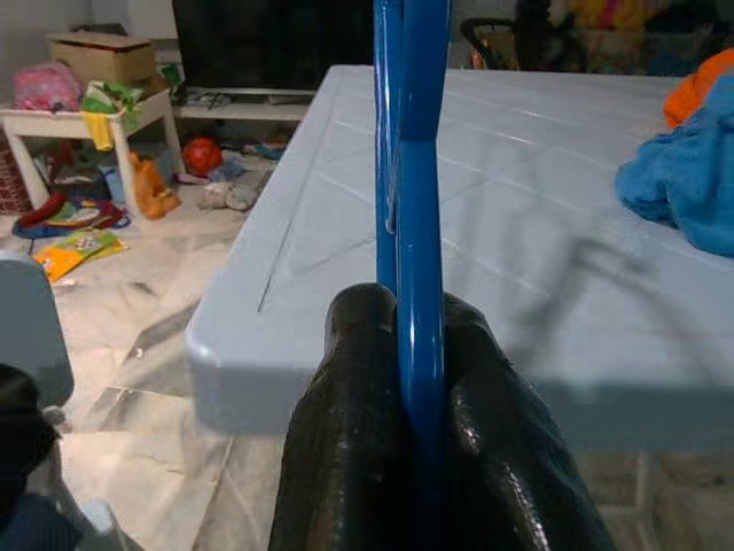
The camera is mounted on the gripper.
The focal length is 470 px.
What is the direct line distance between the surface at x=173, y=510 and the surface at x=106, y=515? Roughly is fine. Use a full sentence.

The surface at x=173, y=510 and the surface at x=106, y=515 are 33cm apart.

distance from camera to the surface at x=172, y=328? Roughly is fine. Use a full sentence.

From the viewpoint of this photo, the surface at x=172, y=328 is 131cm away.

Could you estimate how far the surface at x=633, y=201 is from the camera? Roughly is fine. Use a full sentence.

The estimated depth of the surface at x=633, y=201 from the camera is 32cm.

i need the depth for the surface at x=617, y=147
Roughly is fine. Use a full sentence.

Seen from the camera, the surface at x=617, y=147 lies at a depth of 46cm.

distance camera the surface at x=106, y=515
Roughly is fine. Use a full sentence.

The surface at x=106, y=515 is at a depth of 59cm.

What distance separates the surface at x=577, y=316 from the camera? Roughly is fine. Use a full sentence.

The camera is separated from the surface at x=577, y=316 by 22cm.

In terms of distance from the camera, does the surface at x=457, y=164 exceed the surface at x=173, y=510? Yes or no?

No

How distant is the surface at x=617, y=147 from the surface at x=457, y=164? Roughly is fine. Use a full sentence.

A straight line from the surface at x=457, y=164 to the surface at x=617, y=147 would be 18cm long.

